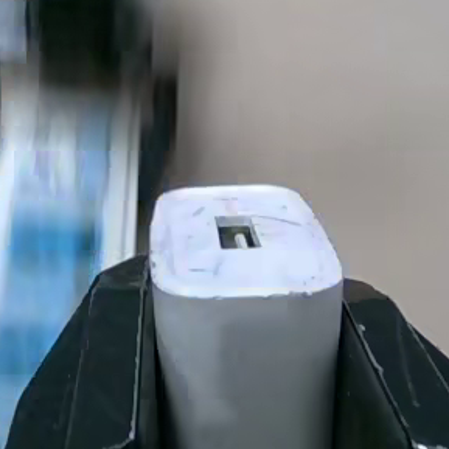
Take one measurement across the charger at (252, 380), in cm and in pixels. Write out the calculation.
Actual size ≈ 2.0 cm
Endpoints: (163, 382), (333, 380)
Size in the image = √((333 − 163)² + (382 − 380)²) = 170 px
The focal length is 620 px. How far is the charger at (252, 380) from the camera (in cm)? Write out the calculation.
Distance from the camera = focal length × actual size / size in the image = 620 × 2.0 / 170 = 7.3 cm
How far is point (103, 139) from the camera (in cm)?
23.3
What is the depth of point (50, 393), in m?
0.064
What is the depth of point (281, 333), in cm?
6.8
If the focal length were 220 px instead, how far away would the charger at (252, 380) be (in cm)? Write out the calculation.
Distance from the camera = focal length × actual size / size in the image = 220 × 2.0 / 170 = 2.6 cm
